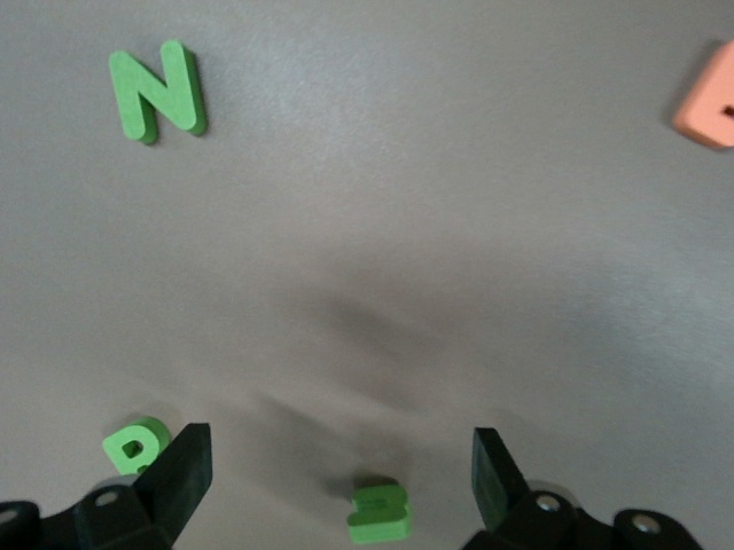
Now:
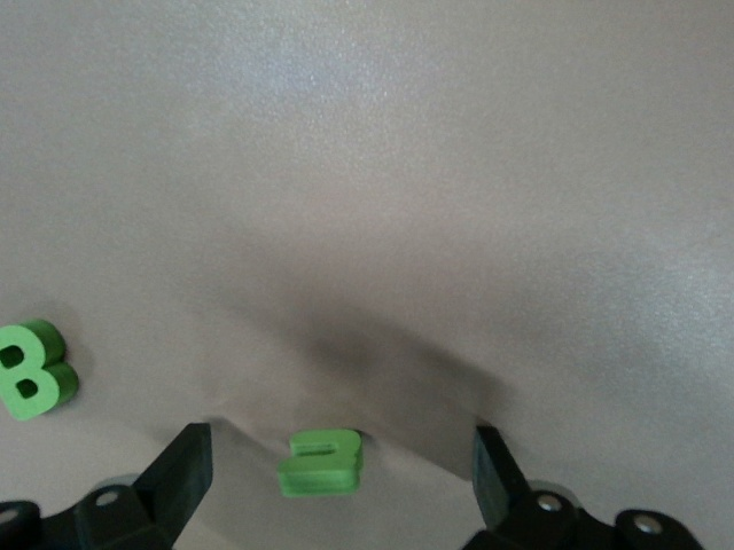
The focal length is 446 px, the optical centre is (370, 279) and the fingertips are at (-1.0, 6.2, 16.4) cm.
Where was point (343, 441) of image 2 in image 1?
[393, 496]
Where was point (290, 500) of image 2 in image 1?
[359, 545]
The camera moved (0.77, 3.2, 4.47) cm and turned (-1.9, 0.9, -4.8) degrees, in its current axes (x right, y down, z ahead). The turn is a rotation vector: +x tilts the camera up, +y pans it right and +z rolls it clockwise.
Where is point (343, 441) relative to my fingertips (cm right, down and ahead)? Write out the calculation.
Same point in image 1: (393, 496)
Lens distortion: small
Corrected for the turn = (393, 496) rotated by (1.9, -0.9, 4.8) degrees = (368, 479)
Parallax in y = 479 − 441 = 38 px
Pixels from centre = 479 − 279 = 200 px
Depth = (focal length × move down − pixels from centre × move ahead) / parallax = (446 × 3.2 − 200 × 4.47) / 38 = (1427.2 − 894) / 38 = 533.2 / 38 = 14.0 cm
Right of the camera = (x − centre x) × depth / focal length = (343 − 370) × 14.0 / 446 = -0.8 cm
Down from the camera = (y − centre y) × depth / focal length = (441 − 279) × 14.0 / 446 = 5.1 cm
Offset = (right, down, depth) − fingertips = (-0.8, 5.1, 14.0) − (-1.0, 6.2, 16.4) = (0.2, -1.1, -2.4) cm
Would the fingertips close on that exact spot? maybe
